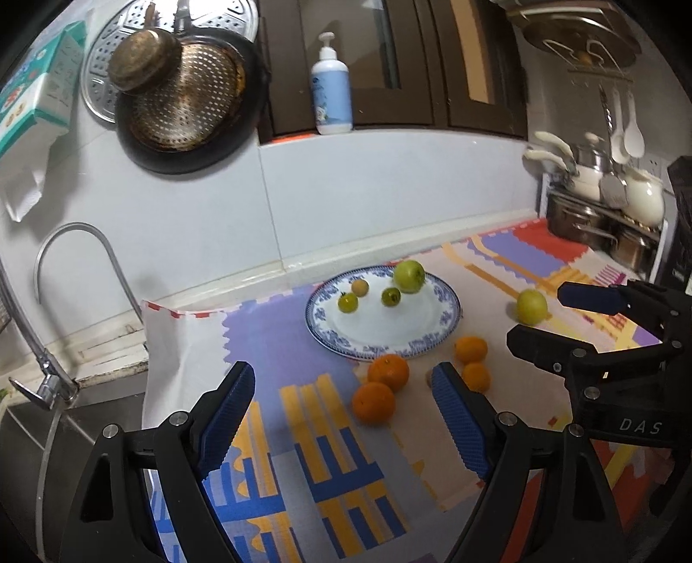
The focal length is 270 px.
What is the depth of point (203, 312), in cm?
38.8
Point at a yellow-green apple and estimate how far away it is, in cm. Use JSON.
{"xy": [531, 306], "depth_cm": 28.7}
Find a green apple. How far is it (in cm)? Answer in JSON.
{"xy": [409, 276], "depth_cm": 38.3}
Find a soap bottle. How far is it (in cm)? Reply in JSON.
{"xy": [331, 102], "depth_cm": 33.3}
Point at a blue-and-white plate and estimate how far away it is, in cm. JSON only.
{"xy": [389, 329], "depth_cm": 34.0}
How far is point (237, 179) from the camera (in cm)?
33.8
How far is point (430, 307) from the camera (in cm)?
36.5
